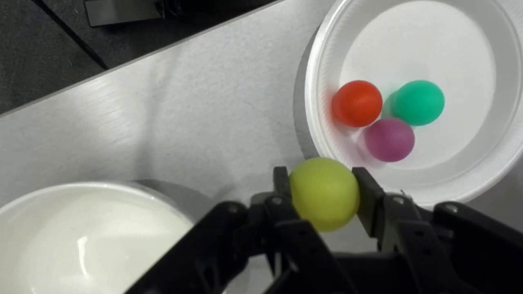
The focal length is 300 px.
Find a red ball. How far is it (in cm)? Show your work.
Location: (357, 103)
Opposite edges: (329, 105), (382, 103)
Span in pixels = sqrt((382 - 329)**2 + (105 - 103)**2) = 53 px
Real span ~ 4.4 cm
Depth = focal length * real span / span in pixels = 300 * 4.4 / 53 = 24.9 cm
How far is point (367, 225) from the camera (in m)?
0.144
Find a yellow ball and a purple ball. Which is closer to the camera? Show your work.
Yellow ball: at (325, 200), depth ~ 14.7 cm
Purple ball: at (389, 140), depth ~ 24.3 cm
Depths: 14.7 < 24.3
Answer: yellow ball
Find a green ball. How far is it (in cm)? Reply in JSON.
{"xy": [419, 102], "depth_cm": 24.6}
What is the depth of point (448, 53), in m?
0.278
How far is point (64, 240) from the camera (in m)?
0.248
